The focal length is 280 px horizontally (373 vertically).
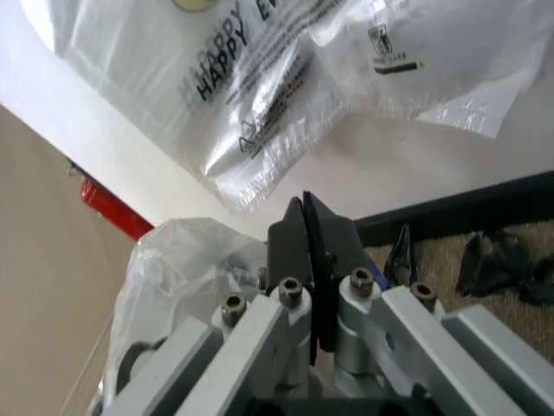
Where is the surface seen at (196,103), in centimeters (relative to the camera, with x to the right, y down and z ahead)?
(-8.3, -8.4, 29.3)

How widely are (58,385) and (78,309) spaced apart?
0.343 m

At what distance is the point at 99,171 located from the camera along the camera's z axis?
75.0 centimetres

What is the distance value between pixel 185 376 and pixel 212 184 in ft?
0.948

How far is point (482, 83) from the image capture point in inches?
5.51

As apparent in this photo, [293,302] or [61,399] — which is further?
[61,399]

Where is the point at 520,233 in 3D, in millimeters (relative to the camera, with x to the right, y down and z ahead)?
(261, 18, 294)

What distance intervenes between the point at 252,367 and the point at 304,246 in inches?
2.06

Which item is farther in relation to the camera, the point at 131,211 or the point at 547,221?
the point at 131,211

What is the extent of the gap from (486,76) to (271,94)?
0.177 metres

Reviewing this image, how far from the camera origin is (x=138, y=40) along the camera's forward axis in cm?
25.8

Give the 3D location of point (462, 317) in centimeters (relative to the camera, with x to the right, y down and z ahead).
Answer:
(4.9, 2.1, 7.2)

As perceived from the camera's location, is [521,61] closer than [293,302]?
No

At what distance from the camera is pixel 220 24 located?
25.4cm

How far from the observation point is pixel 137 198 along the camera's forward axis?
77.9 centimetres

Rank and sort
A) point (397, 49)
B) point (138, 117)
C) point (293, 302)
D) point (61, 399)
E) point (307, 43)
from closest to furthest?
point (293, 302), point (397, 49), point (307, 43), point (138, 117), point (61, 399)

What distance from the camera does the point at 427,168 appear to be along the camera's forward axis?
0.310m

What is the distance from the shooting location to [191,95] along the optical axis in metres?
0.289

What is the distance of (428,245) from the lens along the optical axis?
1.219 feet

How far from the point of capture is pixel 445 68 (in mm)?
149

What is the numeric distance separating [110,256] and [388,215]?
189.0cm

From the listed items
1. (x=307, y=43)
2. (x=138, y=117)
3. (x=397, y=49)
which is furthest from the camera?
(x=138, y=117)

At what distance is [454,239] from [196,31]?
1.137 ft
